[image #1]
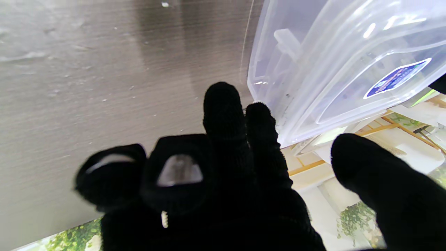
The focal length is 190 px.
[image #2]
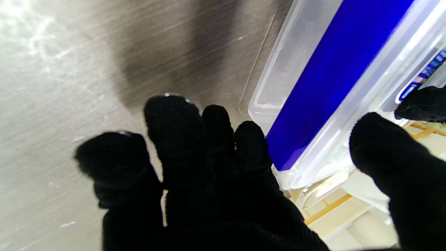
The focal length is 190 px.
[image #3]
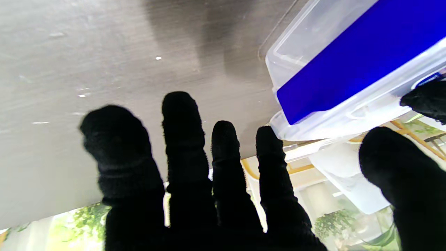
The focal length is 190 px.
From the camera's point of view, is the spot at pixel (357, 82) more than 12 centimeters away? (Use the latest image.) Nope
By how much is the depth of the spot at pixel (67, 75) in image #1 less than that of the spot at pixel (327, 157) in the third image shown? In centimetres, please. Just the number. 39.0
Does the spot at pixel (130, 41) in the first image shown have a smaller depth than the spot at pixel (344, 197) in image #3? Yep
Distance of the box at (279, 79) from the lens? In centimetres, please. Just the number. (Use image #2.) 16.4
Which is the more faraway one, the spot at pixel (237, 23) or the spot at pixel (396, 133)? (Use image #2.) spot at pixel (237, 23)
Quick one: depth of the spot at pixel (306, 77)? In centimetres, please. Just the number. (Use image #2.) 8.6
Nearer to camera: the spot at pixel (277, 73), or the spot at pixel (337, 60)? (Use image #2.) spot at pixel (337, 60)
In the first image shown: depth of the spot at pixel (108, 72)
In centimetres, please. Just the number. 12.8
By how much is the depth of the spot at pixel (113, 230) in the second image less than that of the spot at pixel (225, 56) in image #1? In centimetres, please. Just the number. 9.7
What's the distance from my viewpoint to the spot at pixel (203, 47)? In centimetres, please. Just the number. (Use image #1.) 14.2
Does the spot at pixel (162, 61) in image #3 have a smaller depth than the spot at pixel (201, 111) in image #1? Yep
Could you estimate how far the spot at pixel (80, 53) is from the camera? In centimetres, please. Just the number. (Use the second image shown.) 8.6
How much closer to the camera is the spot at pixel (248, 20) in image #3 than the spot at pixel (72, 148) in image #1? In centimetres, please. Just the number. 5.2
